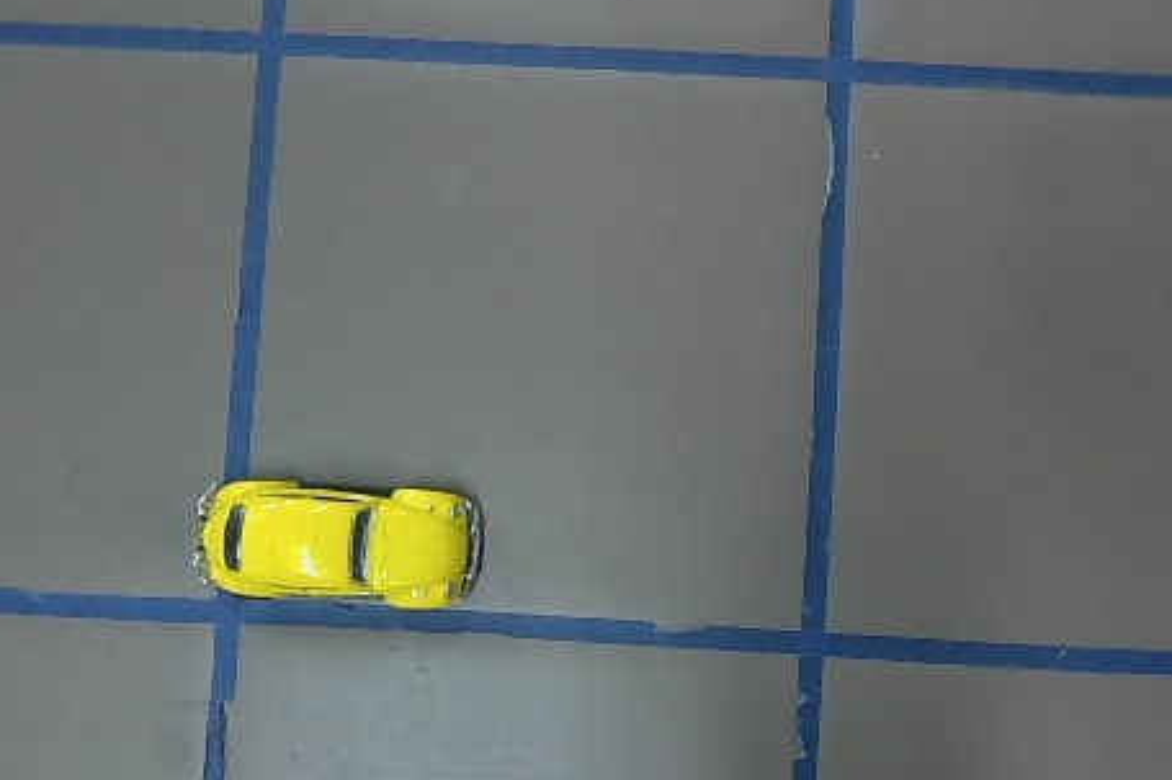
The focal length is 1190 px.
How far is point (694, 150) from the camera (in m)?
0.501
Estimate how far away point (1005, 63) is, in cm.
50.0
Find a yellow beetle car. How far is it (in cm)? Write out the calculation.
Position in the image: (274, 536)
Opposite edges: (196, 532), (481, 553)
Span in the image = √((481 − 196)² + (553 − 532)²) = 286 px
Actual span ≈ 11.2 cm
Depth = focal length × actual span / span in the image = 1190 × 11.2 / 286 = 46.6 cm
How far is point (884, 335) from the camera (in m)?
0.495
